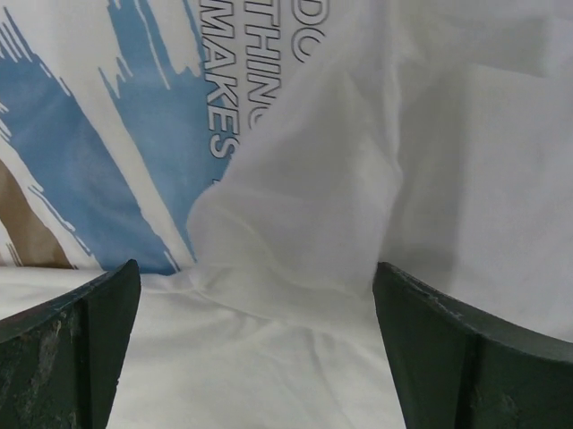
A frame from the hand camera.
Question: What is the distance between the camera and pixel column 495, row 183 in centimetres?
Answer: 13.9 cm

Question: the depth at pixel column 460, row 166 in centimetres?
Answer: 13.9 cm

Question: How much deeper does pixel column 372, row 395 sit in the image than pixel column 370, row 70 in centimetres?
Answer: 4.3 cm

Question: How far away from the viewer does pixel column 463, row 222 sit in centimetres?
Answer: 14.5 cm

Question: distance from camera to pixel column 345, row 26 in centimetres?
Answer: 13.1 cm

